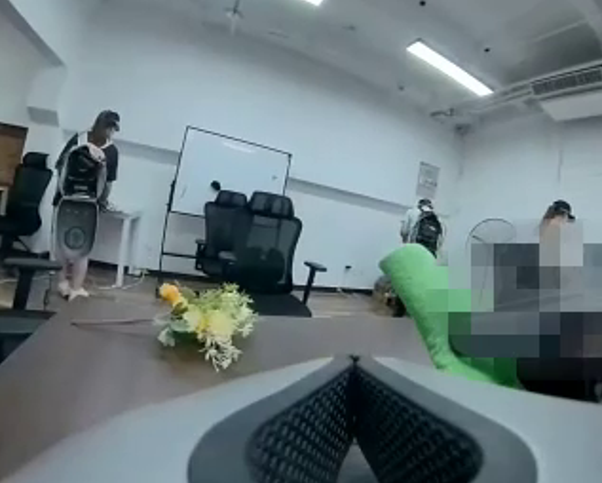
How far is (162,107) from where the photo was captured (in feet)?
9.600

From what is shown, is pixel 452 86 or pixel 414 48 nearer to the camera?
pixel 414 48

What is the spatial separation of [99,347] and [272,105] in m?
3.385

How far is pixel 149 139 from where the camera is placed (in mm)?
2951

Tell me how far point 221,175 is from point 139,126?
1.111 meters

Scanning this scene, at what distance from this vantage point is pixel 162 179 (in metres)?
3.120

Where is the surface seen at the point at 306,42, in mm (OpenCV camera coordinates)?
(-1, -2293, 2897)

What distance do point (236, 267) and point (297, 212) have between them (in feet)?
5.899

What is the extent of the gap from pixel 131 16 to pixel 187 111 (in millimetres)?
1361

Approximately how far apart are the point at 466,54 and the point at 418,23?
762 mm

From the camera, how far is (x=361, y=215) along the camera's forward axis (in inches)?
153.99

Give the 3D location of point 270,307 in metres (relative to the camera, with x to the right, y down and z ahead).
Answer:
(-0.189, 0.399, 1.749)

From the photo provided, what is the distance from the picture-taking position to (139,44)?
8.828 feet

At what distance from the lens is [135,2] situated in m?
2.554

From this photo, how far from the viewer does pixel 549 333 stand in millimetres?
121

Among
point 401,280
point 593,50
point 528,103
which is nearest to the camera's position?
point 401,280

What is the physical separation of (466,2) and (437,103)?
1793mm

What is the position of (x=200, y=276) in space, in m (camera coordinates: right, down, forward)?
(-1.169, 0.411, 3.314)

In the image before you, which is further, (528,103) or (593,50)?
(528,103)

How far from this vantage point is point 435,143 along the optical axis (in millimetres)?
4108

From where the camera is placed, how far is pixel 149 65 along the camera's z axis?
9.120ft

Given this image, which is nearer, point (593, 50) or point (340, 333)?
point (340, 333)

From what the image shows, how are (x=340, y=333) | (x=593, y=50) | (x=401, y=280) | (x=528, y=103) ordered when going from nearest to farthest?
(x=401, y=280) < (x=340, y=333) < (x=593, y=50) < (x=528, y=103)
